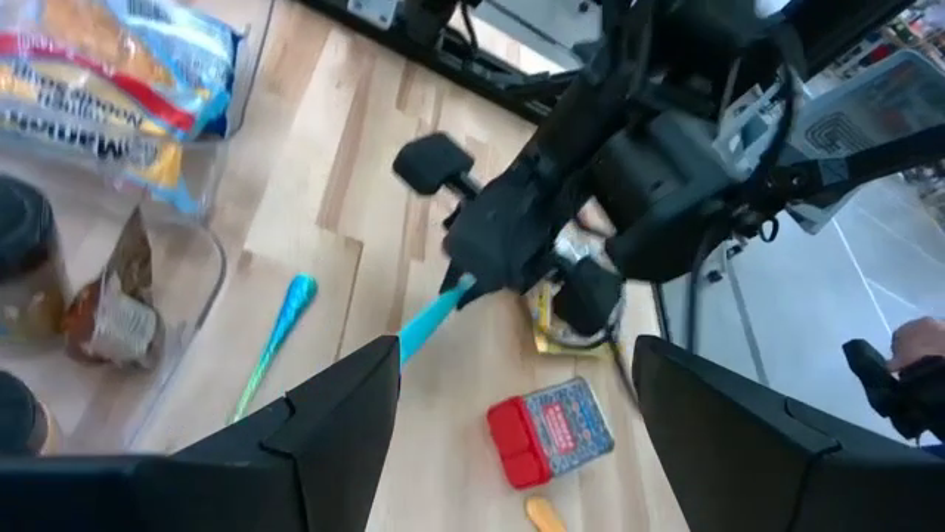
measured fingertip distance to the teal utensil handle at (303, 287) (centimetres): 29
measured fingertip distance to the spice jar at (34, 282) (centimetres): 24
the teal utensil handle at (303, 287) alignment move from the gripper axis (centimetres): left: 14; down: 8
